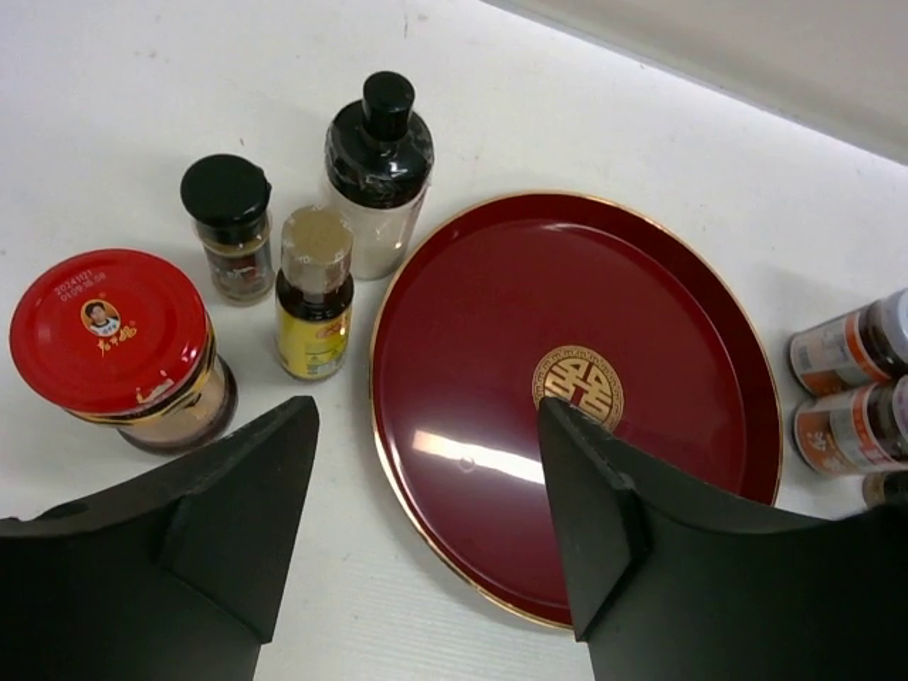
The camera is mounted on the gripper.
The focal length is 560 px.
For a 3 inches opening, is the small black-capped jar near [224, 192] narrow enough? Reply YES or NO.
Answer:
YES
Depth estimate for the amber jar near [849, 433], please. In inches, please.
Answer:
From where the picture was taken, the amber jar near [849, 433] is about 15.0 inches away.
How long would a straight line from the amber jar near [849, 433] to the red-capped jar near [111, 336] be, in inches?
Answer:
The amber jar near [849, 433] and the red-capped jar near [111, 336] sit about 17.6 inches from each other.
